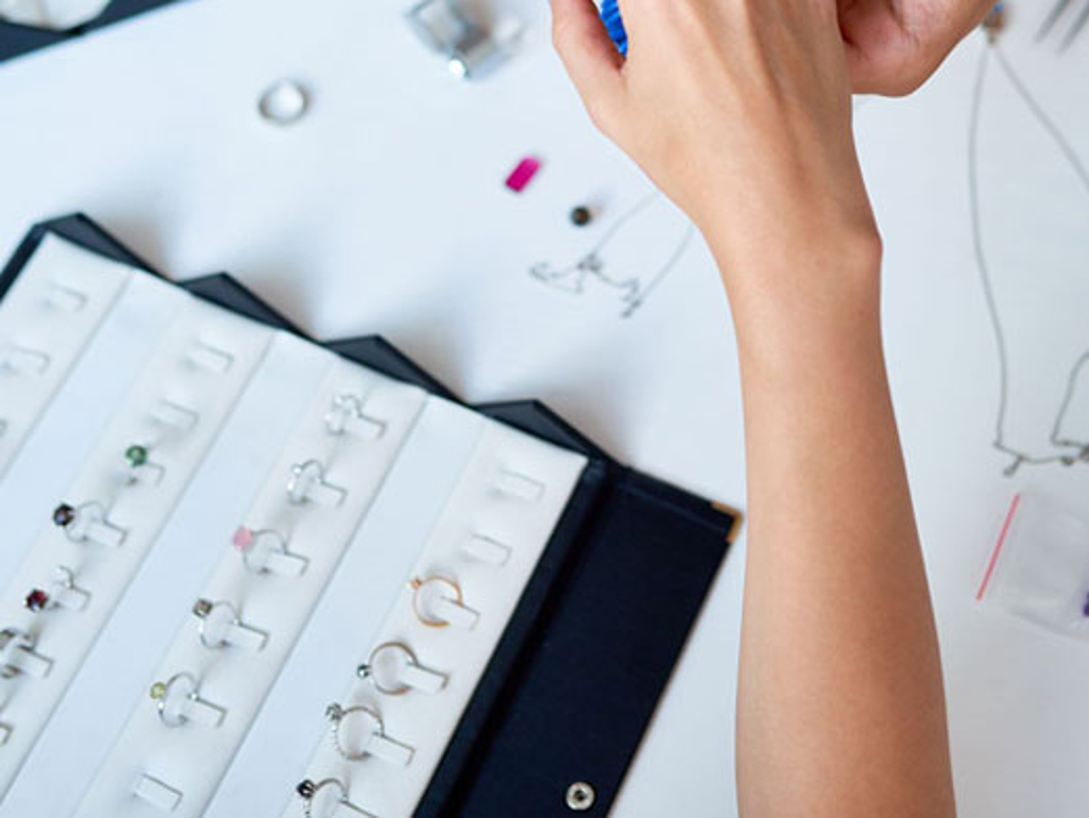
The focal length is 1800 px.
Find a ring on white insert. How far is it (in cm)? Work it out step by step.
Position in the image: (398, 670)
Edges: (364, 662), (444, 683)
Apparent span = √((444 − 364)² + (683 − 662)²) = 83 px
Real span ≈ 2.7 cm
Distance from the camera = focal length × real span / apparent span = 1800 × 2.7 / 83 = 58.6 cm
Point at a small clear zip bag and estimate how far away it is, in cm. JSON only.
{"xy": [1081, 574], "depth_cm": 60.8}
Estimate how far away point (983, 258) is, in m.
0.656
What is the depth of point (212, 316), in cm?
65.0
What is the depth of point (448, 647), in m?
0.596
